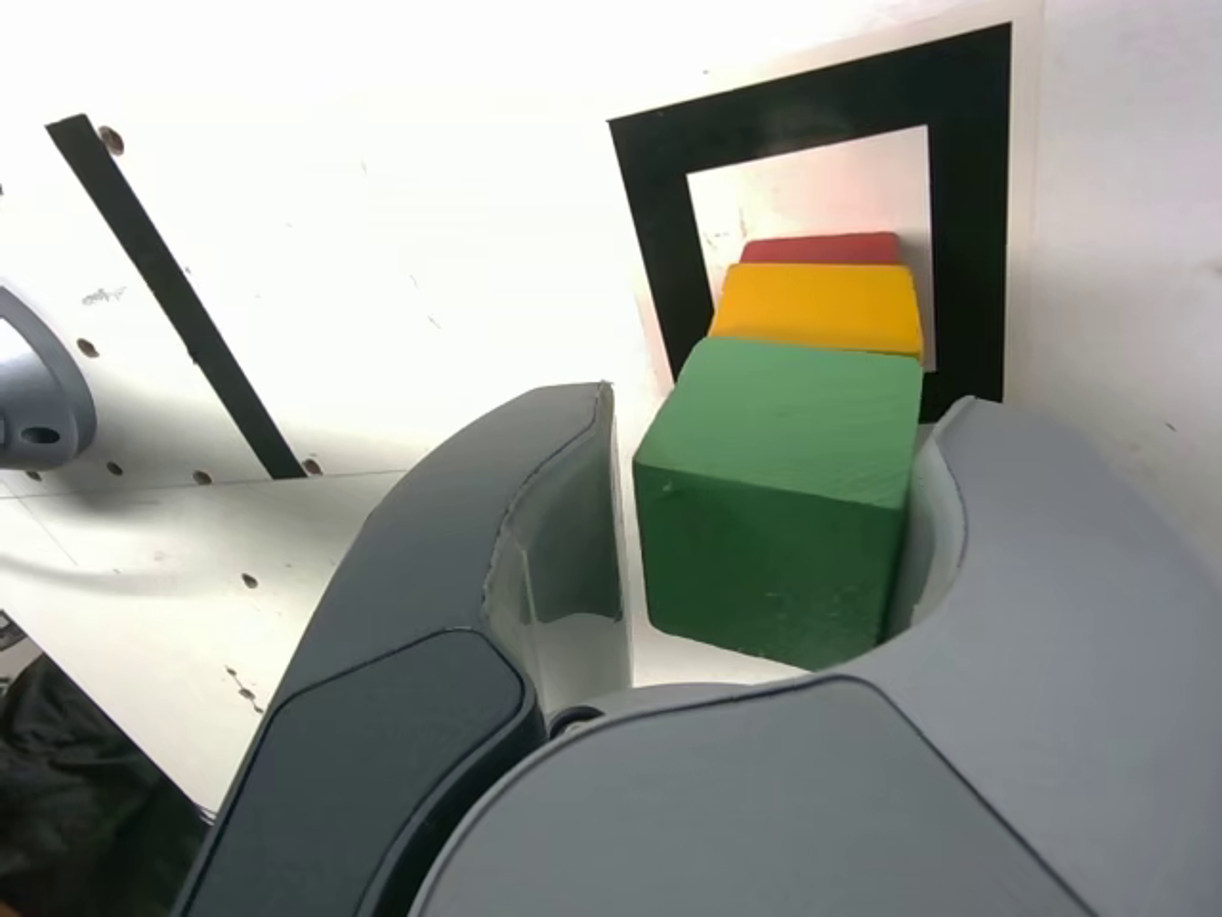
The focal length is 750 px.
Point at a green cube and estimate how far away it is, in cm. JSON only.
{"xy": [774, 459], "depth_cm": 10.8}
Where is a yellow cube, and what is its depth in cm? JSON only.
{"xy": [846, 300], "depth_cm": 15.3}
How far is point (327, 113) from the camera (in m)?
0.220
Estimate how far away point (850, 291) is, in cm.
15.6
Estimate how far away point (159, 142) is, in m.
0.240
